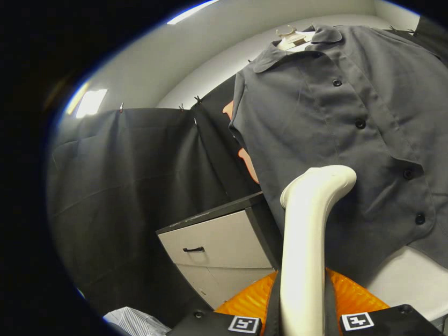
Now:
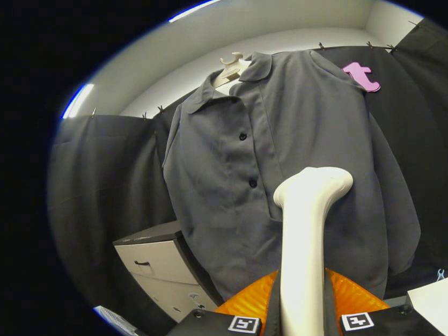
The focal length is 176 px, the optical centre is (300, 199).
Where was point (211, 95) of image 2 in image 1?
[285, 53]
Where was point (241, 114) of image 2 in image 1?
[328, 66]
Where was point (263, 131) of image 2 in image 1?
[359, 77]
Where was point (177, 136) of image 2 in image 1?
[246, 95]
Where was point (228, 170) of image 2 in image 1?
[325, 115]
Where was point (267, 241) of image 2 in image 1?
[382, 191]
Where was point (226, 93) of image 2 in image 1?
[302, 50]
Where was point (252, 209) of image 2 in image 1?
[363, 153]
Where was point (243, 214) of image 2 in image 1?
[351, 161]
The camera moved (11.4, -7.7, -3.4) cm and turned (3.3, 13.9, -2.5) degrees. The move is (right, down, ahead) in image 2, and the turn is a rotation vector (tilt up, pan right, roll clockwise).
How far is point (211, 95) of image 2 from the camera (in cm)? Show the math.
In image 1: (285, 53)
Lens distortion: too large to triangulate
Estimated depth ~ 27.5 cm
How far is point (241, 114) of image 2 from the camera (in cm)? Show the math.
In image 1: (328, 66)
Lens distortion: too large to triangulate
Estimated depth ~ 27.6 cm
